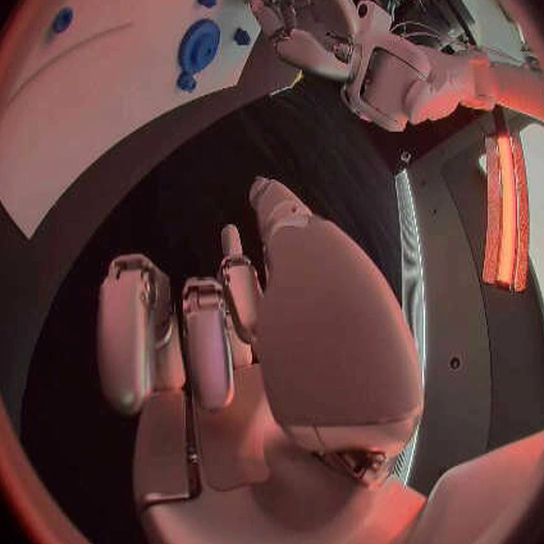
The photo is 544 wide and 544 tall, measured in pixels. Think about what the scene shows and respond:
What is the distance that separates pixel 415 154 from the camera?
1789 mm

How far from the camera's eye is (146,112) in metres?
0.148

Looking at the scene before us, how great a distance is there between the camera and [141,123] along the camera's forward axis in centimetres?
15.4

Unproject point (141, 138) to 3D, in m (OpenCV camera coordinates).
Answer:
(-0.191, -0.150, 0.178)

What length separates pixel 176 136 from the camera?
25.3 cm

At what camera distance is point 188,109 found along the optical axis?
22.9 cm

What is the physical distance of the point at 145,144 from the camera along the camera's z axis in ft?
0.631

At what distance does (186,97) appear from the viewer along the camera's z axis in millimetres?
193

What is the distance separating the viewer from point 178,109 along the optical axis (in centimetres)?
20.6

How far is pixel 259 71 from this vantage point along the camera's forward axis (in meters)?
0.308
